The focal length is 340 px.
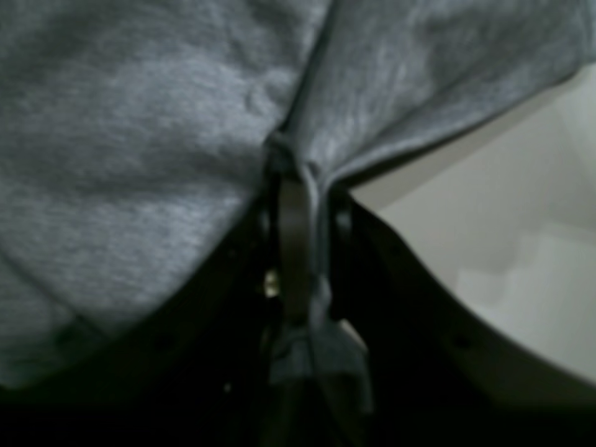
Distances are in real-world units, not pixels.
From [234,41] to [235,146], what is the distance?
32 millimetres

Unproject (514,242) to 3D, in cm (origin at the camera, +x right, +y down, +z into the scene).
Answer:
(6.6, 0.6, 10.0)

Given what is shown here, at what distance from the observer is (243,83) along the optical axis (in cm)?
10.9

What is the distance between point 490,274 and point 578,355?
38 mm

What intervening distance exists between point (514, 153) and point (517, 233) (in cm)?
2.4

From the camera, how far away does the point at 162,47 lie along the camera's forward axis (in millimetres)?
111

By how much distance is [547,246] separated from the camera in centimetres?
9.8

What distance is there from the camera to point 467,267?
10.4 cm

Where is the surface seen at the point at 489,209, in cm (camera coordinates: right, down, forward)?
(5.8, -0.4, 10.1)

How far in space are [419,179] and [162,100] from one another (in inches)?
3.39

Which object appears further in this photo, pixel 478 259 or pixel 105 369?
pixel 478 259

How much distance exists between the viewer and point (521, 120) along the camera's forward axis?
94 mm

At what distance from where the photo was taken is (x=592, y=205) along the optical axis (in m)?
0.093

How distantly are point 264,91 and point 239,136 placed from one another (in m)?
0.016

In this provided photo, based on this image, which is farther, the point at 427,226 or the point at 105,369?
the point at 427,226

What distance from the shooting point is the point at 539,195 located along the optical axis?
9.7cm

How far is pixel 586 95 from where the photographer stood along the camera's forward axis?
0.297ft

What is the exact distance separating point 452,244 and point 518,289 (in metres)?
0.024

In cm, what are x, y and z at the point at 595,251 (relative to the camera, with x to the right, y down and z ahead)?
(8.8, 0.8, 9.5)

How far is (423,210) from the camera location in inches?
4.14
